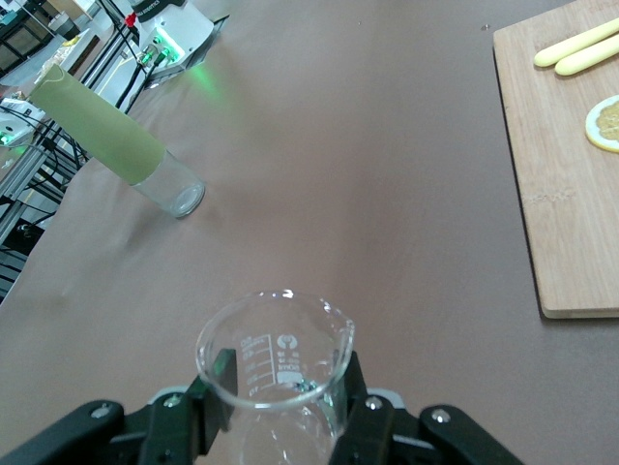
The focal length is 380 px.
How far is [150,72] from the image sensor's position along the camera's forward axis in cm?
96.4

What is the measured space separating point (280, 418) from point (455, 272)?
211mm

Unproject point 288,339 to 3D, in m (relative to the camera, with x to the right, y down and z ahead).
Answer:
(-0.012, 0.055, 0.195)

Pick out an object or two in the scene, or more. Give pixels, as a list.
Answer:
- beaker [276, 354]

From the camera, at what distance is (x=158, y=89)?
0.932m

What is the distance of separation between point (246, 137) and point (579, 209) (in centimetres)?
46.2

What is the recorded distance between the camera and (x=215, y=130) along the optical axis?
66.0 centimetres

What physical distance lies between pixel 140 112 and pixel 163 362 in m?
0.700

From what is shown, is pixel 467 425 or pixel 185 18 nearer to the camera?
pixel 467 425

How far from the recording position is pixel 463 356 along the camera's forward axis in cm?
27.4

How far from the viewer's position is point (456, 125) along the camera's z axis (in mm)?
393

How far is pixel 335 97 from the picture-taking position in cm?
53.2

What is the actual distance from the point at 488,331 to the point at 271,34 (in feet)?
2.365

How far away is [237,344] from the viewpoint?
0.611ft

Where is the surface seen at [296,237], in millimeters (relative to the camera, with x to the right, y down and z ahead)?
(-17, 4, 421)

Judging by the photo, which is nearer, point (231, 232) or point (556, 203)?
point (556, 203)

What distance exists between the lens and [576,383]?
0.233 m
